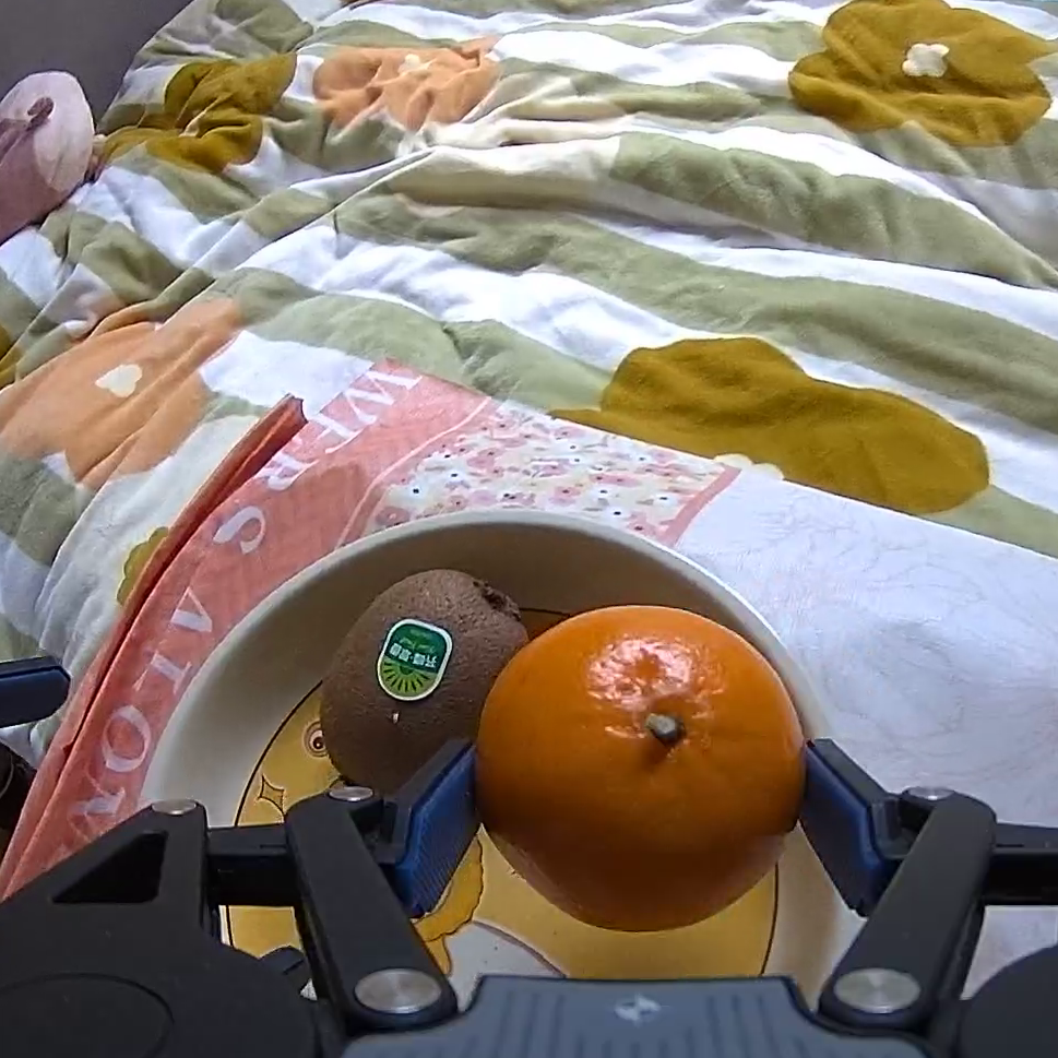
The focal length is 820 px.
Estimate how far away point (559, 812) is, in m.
0.118
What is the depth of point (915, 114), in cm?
62.1
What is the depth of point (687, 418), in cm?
53.3
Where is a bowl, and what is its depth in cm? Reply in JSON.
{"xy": [242, 746], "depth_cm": 23.1}
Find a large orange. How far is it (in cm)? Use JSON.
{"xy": [637, 740], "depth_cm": 11.8}
